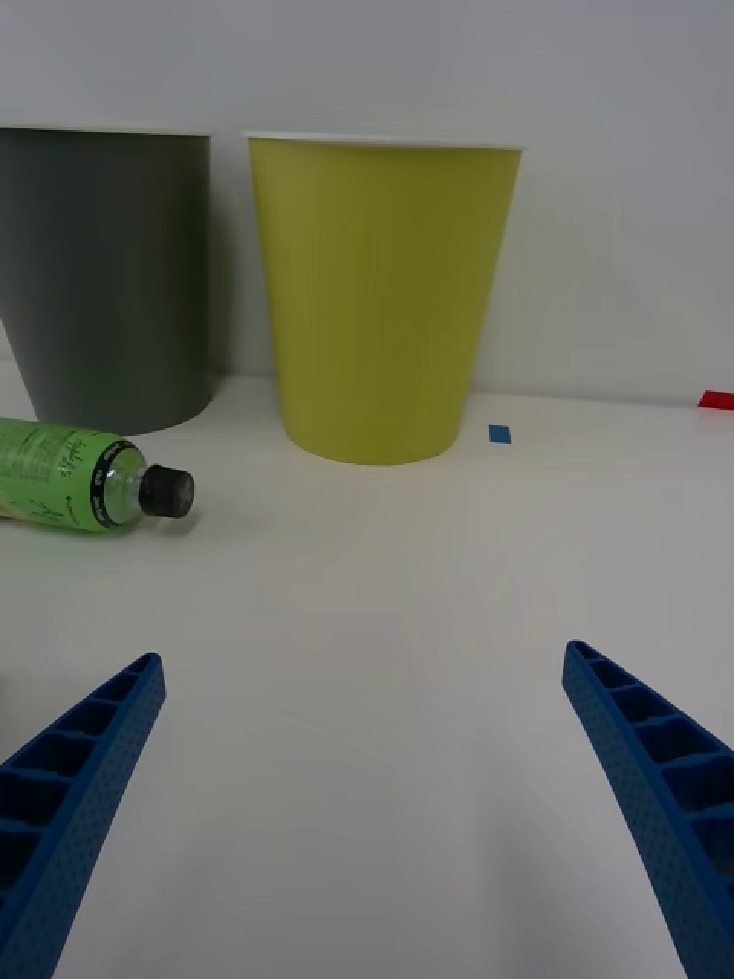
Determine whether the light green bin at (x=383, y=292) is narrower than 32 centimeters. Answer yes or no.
Yes
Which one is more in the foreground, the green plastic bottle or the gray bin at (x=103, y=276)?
The green plastic bottle
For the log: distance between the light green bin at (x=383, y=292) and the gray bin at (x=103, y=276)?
About 20.7 centimeters
